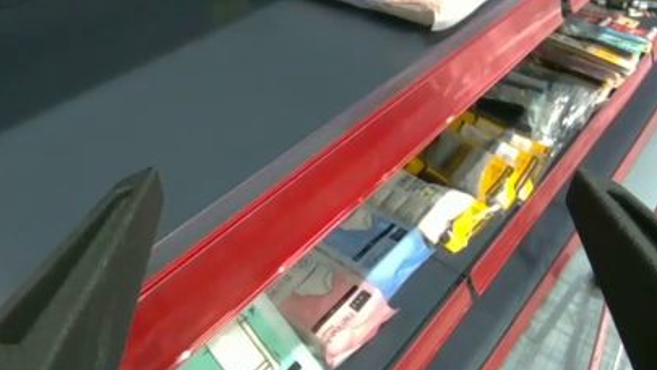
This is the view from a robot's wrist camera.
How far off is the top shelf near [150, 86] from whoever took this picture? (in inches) The depth is 12.7 in.
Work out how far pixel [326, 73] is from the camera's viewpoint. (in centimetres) The depth is 31.8 cm.
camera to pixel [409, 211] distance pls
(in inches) Somewhere near 30.4 in.
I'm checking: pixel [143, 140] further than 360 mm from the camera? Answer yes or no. No.
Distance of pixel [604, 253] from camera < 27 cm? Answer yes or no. Yes.
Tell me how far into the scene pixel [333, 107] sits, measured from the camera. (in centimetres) The camera is 28.9 cm from pixel [333, 107].
